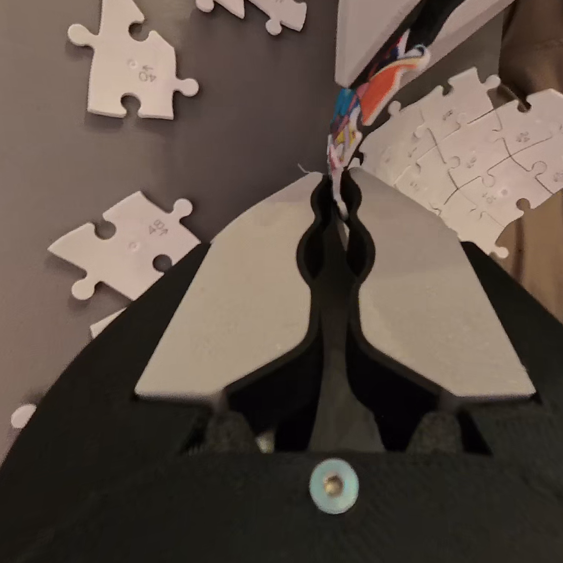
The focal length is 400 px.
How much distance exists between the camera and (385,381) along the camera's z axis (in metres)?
0.07

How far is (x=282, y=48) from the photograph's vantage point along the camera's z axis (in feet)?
0.46

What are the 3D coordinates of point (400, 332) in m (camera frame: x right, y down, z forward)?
(0.022, 0.009, 0.073)

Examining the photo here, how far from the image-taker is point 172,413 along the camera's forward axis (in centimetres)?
6.8

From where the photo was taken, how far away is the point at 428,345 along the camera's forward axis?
0.07 m

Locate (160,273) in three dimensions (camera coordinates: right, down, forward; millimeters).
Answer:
(-37, -5, 136)

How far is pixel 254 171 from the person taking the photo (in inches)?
5.65

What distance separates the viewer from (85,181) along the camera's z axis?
0.12 m

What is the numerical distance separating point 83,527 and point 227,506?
1.6 cm

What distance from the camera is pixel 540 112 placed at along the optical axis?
148 millimetres

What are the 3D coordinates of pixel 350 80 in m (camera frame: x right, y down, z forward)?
(0.017, -0.050, 0.091)

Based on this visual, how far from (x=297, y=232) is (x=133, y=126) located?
0.07 meters

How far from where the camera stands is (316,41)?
0.14 meters

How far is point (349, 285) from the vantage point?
0.17 metres

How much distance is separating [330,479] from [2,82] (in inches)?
4.92
